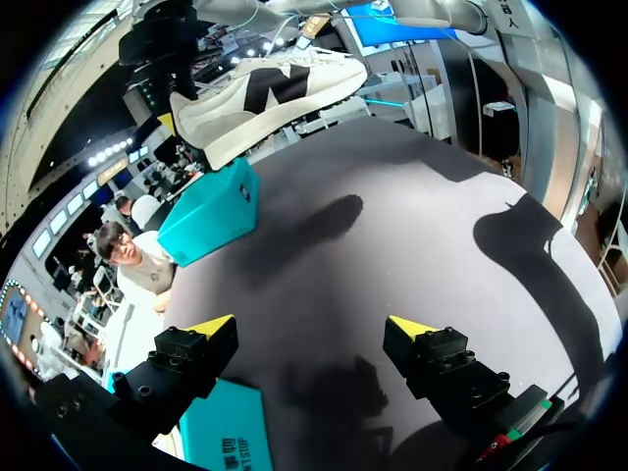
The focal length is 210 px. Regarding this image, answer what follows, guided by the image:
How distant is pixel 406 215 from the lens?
376mm

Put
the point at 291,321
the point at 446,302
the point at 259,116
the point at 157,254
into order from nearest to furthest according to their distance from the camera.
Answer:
the point at 259,116 < the point at 446,302 < the point at 291,321 < the point at 157,254

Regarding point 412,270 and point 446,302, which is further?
point 412,270

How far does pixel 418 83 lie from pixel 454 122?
1.105 meters

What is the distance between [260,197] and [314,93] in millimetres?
526

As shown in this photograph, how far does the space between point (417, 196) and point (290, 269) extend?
306mm

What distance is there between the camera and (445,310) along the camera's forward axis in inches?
8.99

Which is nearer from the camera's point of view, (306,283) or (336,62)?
(336,62)

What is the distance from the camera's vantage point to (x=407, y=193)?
417 millimetres

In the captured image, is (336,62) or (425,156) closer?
(336,62)

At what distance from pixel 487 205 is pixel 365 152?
431 mm

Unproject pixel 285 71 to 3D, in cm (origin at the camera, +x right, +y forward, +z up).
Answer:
(-3.2, 18.2, 19.8)

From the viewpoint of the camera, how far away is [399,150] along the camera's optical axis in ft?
1.836

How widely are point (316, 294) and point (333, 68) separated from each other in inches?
13.42

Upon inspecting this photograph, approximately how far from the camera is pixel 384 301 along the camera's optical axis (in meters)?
0.281

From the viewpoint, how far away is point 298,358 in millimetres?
267

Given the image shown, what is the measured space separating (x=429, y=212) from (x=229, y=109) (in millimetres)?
373

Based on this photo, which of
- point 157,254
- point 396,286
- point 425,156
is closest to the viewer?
point 396,286

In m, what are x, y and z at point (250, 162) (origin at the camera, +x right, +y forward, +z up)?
(-0.781, 2.437, 0.994)

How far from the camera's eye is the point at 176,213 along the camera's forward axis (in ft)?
2.104

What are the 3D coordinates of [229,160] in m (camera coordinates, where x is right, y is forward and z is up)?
(-0.093, 0.207, 0.089)

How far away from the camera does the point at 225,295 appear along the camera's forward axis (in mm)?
421

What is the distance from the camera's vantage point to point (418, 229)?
342 millimetres
